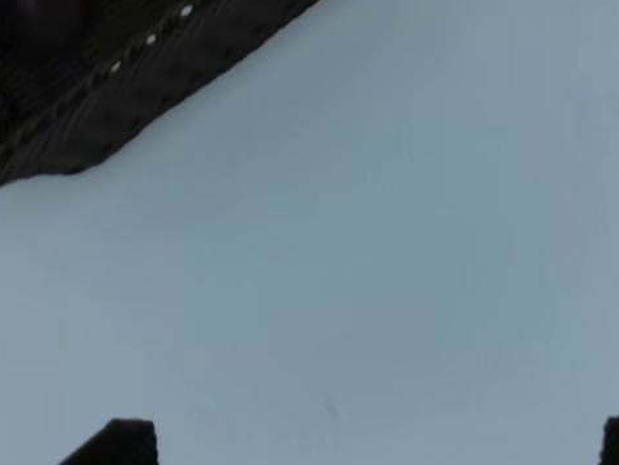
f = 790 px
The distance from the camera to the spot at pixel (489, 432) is 16 inches.
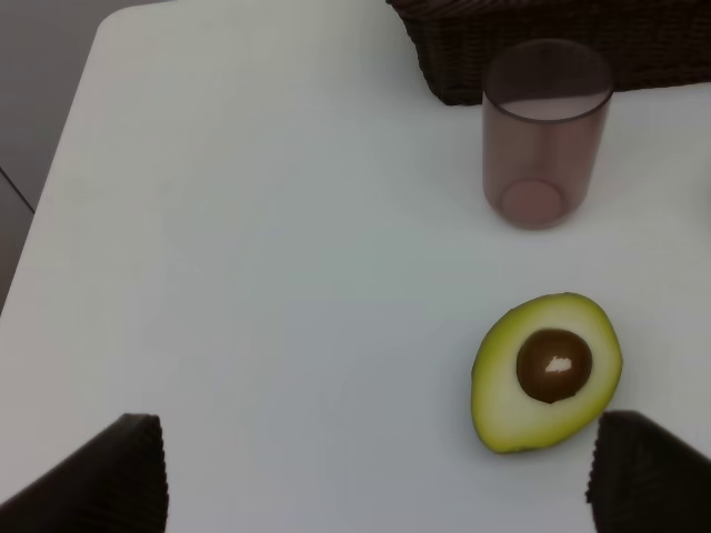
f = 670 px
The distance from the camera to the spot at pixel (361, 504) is 12 inches.
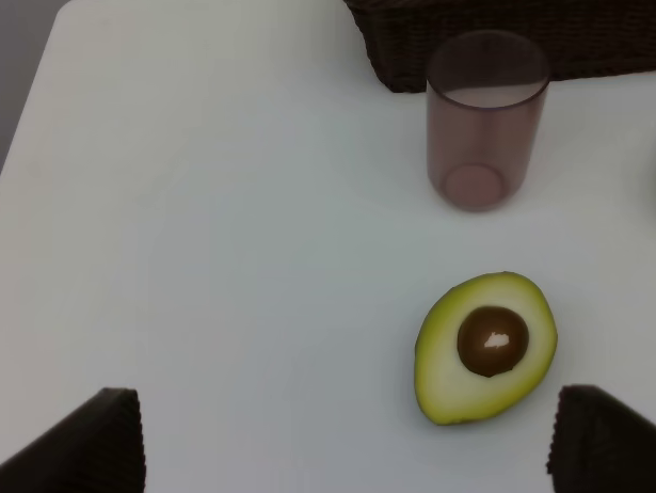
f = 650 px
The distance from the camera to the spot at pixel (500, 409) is 12 inches.
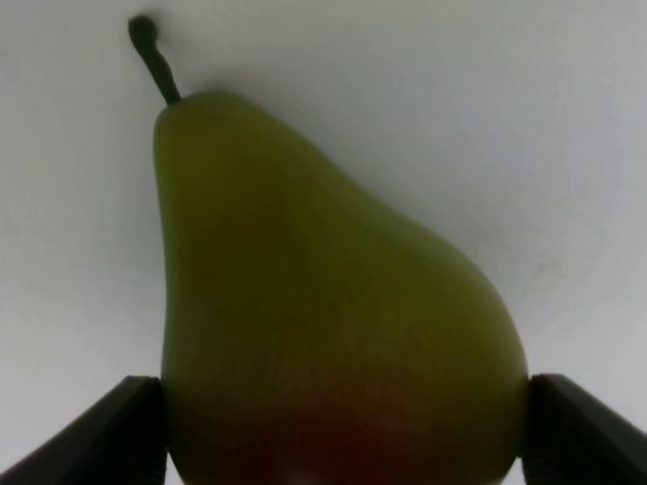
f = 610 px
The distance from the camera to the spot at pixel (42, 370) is 6 inches.
